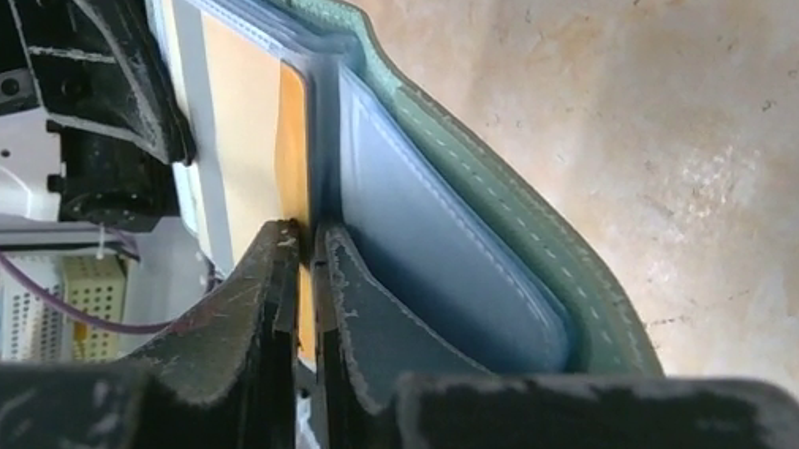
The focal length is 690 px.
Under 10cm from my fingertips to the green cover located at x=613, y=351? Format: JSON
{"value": true}

